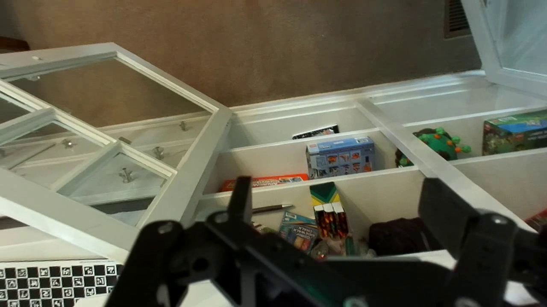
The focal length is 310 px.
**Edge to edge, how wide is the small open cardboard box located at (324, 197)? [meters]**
0.061 m

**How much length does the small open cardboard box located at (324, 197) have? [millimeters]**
122 mm

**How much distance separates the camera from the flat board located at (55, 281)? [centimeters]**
56.8 cm

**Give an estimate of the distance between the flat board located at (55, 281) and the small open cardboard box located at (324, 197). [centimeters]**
52.8 cm

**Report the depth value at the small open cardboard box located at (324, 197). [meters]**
0.653 m

